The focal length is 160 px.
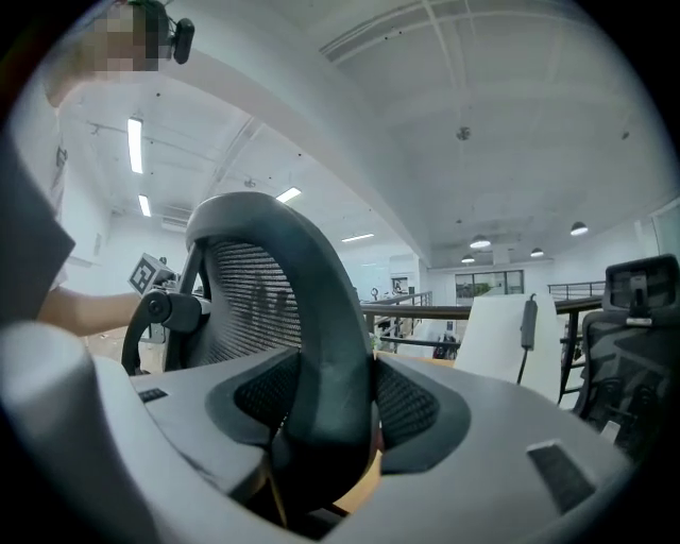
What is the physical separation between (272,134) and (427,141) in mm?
2508

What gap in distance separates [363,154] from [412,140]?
149.7cm

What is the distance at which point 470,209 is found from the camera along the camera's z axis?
12.071ft

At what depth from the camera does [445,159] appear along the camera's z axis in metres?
2.30

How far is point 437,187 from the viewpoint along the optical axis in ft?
10.22

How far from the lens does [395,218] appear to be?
2211 millimetres

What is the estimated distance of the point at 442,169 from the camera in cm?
255.6

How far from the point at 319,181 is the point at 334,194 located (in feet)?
2.10

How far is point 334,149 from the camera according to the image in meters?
1.03

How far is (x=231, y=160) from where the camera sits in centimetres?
222.1

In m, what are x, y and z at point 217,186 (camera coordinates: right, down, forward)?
(-2.755, -1.905, 2.856)

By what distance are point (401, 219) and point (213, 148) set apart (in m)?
3.36

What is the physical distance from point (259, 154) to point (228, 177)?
3.599 feet

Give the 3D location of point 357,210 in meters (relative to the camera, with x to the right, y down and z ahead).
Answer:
(0.555, -1.836, 4.723)

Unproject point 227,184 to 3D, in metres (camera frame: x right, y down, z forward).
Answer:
(-2.628, -2.040, 3.065)

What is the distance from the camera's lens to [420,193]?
3.44 m

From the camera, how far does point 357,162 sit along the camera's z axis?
4.120 ft

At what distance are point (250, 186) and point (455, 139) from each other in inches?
137.77
